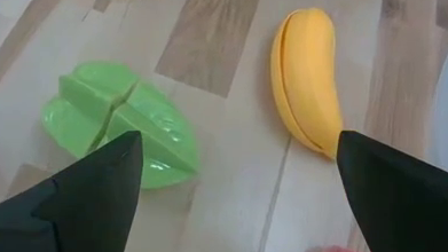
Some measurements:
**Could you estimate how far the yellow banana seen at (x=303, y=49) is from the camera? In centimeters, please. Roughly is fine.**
21 centimeters

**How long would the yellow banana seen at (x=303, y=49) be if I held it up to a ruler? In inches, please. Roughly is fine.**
3 inches

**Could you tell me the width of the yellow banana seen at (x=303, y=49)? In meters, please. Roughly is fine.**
0.03 meters

